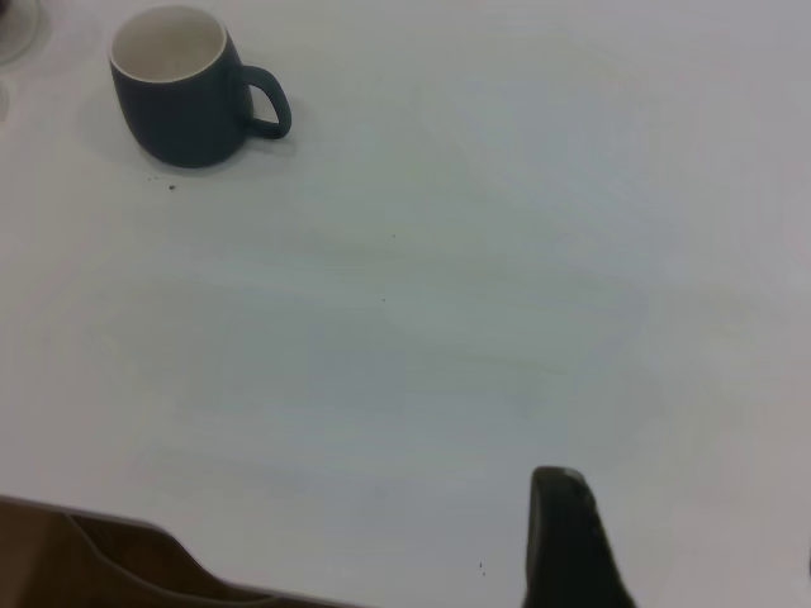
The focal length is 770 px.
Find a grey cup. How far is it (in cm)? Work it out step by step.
Location: (178, 108)
Edge pixels: (121, 111), (241, 63)
Size in pixels = √((241 − 121)² + (111 − 63)²) = 129 px
True size ≈ 9.4 cm
Depth = focal length × true size / size in pixels = 770 × 9.4 / 129 = 56.1 cm
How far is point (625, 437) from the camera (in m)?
0.479
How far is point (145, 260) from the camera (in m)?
0.548
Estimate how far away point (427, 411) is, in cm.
49.0
